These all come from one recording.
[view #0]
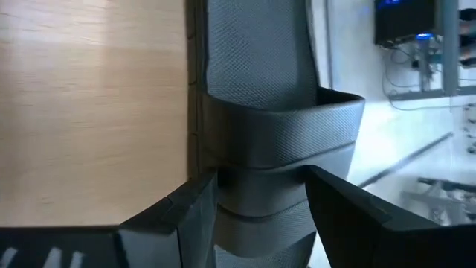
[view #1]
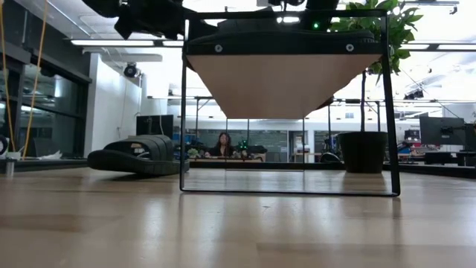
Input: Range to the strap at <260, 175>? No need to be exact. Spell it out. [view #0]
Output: Nine centimetres.
